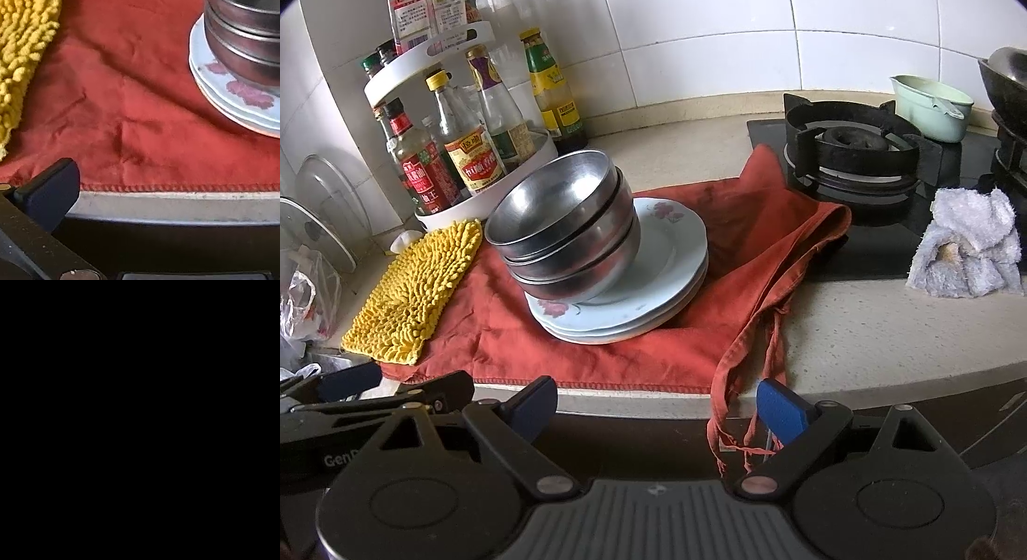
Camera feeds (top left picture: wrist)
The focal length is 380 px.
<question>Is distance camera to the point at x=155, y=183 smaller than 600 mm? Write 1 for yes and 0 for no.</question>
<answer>1</answer>
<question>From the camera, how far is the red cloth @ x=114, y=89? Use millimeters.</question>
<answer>Looks like 294 mm.</answer>
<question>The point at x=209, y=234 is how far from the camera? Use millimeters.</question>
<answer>Close to 225 mm.</answer>
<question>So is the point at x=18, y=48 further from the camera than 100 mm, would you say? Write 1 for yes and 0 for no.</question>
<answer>1</answer>
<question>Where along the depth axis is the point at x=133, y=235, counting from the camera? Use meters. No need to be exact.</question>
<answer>Estimated at 0.23 m.</answer>
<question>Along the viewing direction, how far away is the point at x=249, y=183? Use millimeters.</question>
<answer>I'd say 236 mm.</answer>
